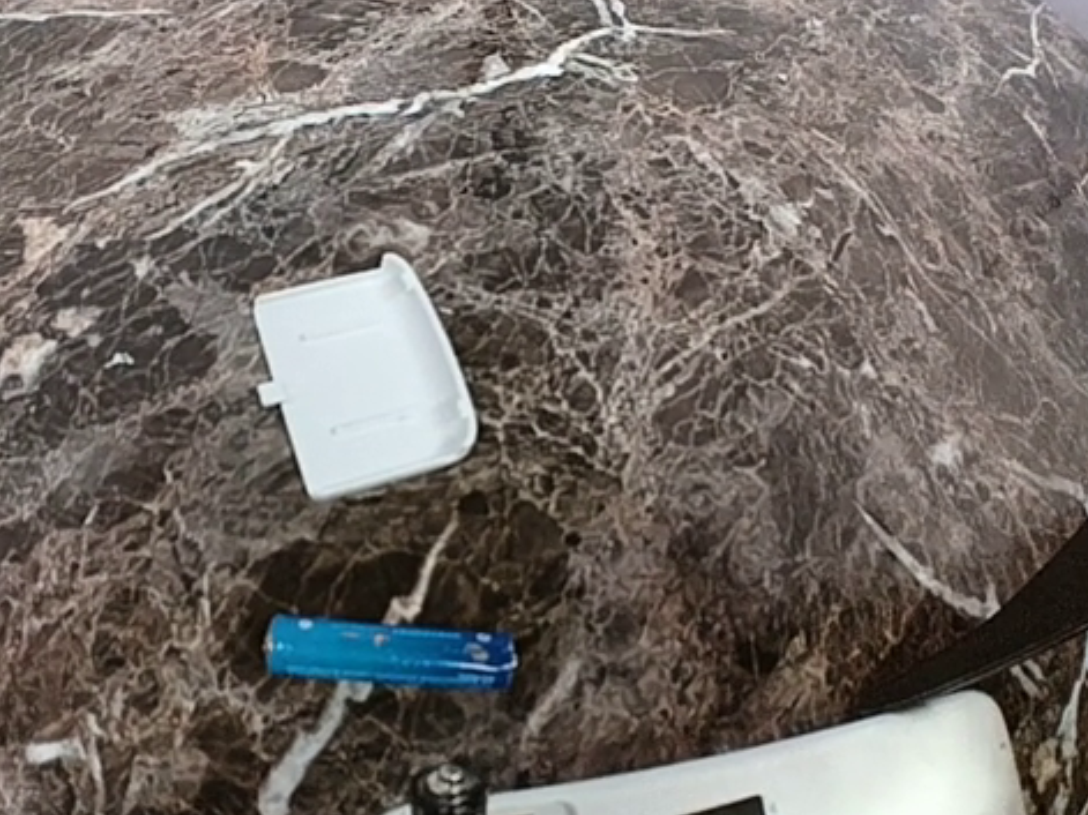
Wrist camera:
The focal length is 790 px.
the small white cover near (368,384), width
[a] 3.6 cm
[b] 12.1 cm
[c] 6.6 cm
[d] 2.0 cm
a
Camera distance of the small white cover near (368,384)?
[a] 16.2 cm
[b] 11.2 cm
a
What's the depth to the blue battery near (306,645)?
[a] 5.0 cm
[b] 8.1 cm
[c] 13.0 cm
c
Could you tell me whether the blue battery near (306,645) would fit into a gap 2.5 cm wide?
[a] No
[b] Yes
b
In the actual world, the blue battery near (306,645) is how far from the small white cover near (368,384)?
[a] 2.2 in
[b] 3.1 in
a
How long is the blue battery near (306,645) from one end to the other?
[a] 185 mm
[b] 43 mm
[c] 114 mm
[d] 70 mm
b
